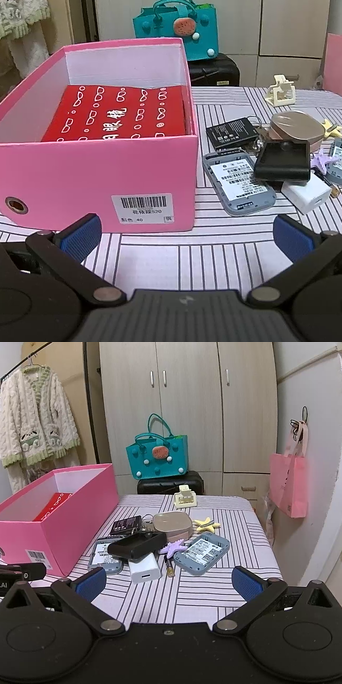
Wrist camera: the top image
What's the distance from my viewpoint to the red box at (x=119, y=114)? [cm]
38.9 centimeters
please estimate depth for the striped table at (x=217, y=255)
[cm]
23.4 centimeters
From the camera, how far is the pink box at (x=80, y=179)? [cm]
20.5 centimeters
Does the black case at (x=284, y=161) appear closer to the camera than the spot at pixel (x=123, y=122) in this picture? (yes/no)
Yes
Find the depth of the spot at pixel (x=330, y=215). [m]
0.257 meters
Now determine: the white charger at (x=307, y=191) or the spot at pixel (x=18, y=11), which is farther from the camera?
The spot at pixel (x=18, y=11)
